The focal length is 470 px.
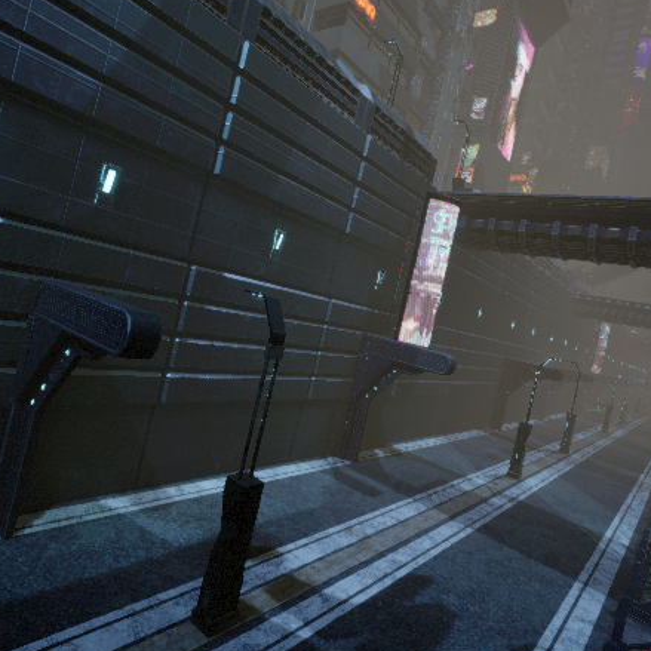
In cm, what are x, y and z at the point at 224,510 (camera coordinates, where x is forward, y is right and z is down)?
(817, -171, 308)

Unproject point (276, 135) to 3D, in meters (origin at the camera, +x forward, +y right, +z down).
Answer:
(13.29, -1.43, -5.52)

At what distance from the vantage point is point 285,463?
16.9 meters

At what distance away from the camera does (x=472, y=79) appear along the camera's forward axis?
2036 inches

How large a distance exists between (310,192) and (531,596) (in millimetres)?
12252

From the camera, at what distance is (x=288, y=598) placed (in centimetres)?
958

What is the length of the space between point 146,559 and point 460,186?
26.3 meters

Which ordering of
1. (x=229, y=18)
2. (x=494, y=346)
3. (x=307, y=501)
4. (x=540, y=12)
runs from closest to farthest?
(x=229, y=18)
(x=307, y=501)
(x=494, y=346)
(x=540, y=12)

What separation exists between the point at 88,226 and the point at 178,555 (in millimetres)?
7139

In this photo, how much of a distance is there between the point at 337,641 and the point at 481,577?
5157 millimetres

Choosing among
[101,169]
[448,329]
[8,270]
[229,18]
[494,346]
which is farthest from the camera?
[494,346]

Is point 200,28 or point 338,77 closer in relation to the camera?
point 200,28

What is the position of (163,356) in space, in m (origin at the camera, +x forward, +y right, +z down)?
(11.79, -4.05, 0.74)

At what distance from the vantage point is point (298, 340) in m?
15.7

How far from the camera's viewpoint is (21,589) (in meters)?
8.02

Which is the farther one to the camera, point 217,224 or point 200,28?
point 217,224

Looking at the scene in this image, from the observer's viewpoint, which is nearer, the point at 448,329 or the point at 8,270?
the point at 8,270

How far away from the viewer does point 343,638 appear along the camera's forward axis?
29.2 ft

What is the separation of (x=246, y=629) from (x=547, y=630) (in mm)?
6625

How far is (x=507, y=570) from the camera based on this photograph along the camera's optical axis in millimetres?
13159

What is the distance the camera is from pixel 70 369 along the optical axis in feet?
27.9

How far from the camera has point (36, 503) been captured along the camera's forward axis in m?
10.4

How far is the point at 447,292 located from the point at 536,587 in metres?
14.5
